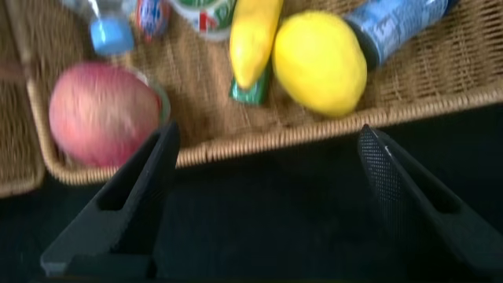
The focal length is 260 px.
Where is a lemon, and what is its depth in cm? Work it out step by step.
Location: (318, 59)
Opposite edges: (274, 46), (366, 77)
Apparent span = sqrt((366 - 274)^2 + (77 - 46)^2) = 97 px
Actual span: about 7.1 cm
Distance from the camera = focal length * actual span / apparent span = 260 * 7.1 / 97 = 19.0 cm
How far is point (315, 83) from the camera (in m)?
0.180
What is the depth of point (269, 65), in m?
0.218
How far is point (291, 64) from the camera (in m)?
0.182
